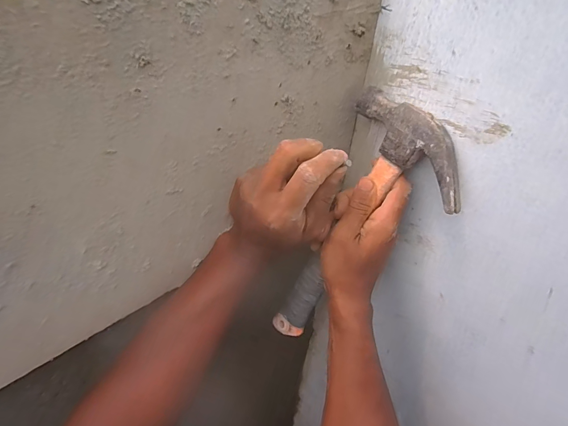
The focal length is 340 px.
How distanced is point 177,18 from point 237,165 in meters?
0.12

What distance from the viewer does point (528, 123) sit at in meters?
0.24

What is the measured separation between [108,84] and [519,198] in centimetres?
30.4

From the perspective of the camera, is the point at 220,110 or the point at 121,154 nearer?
the point at 121,154

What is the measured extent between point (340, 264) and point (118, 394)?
0.697 ft

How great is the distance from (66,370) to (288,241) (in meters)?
0.24

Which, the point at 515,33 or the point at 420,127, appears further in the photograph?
the point at 420,127

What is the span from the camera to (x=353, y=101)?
0.34 meters

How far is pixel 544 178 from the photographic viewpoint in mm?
245

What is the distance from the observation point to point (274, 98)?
27.8cm

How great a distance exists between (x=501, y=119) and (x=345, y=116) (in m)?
0.15

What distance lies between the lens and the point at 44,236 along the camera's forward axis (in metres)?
0.22

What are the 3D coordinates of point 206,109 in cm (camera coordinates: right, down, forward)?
(-5.5, -7.5, 24.4)

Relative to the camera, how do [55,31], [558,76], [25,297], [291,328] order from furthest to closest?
[291,328], [25,297], [558,76], [55,31]

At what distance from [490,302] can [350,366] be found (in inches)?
5.99

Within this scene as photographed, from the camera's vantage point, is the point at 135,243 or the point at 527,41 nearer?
the point at 527,41

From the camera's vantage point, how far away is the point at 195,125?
0.24 m

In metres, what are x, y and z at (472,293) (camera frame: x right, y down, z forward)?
(0.195, 0.083, 0.344)

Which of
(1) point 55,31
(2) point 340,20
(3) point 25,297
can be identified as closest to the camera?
(1) point 55,31

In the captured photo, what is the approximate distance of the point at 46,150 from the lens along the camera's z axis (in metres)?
0.19

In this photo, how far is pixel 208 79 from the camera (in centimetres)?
23.1

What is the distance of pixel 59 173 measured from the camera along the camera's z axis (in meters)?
0.21

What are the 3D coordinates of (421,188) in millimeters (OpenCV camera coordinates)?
(139, -25, 337)
